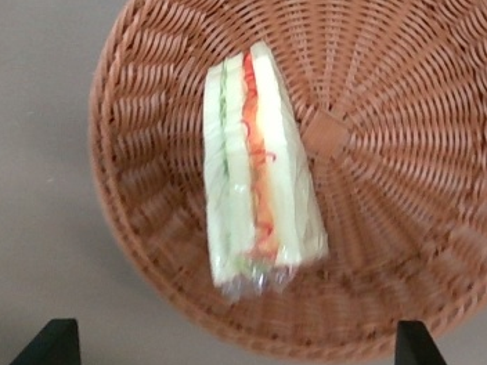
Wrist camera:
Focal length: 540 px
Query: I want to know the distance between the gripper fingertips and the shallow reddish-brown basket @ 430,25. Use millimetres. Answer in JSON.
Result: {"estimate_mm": 259}
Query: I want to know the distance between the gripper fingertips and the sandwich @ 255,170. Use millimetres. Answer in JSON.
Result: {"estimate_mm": 132}
